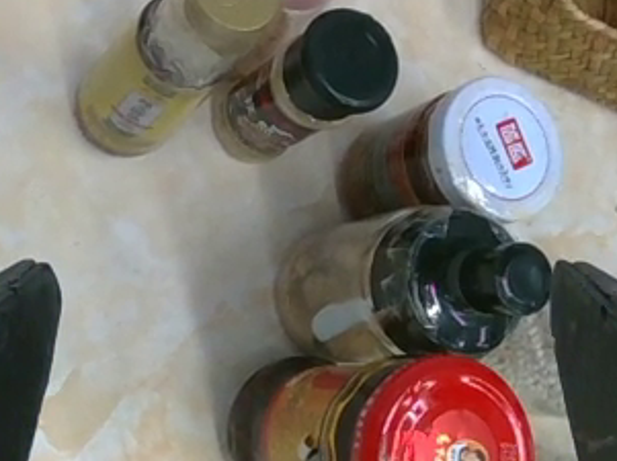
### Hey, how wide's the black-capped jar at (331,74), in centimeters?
Approximately 3.6 cm.

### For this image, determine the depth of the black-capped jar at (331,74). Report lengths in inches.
12.9 in from the camera.

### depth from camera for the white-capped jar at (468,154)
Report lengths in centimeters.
It's roughly 35.6 cm from the lens.

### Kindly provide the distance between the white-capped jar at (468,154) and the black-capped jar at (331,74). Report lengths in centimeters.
About 6.9 cm.

